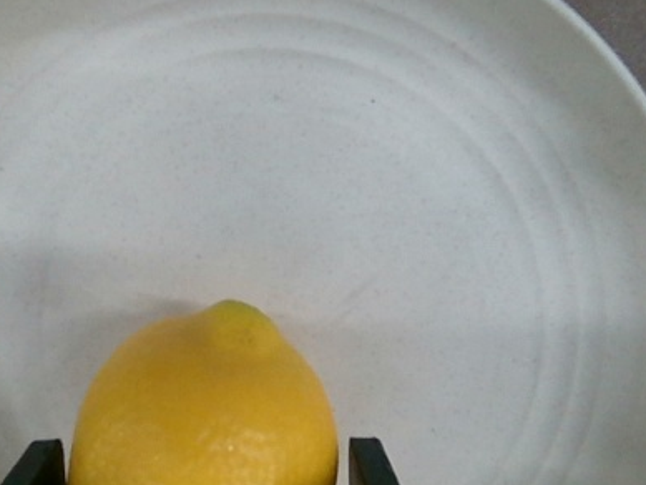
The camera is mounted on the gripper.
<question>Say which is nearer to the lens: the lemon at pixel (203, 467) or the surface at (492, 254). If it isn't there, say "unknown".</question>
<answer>lemon at pixel (203, 467)</answer>
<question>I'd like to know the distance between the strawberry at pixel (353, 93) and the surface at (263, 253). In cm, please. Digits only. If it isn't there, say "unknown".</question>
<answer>unknown</answer>
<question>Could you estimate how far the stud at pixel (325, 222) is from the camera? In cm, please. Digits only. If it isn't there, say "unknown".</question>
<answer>unknown</answer>
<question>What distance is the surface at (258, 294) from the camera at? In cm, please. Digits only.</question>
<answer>17.8</answer>
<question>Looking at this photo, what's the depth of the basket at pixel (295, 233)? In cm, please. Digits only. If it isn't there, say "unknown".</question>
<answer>unknown</answer>
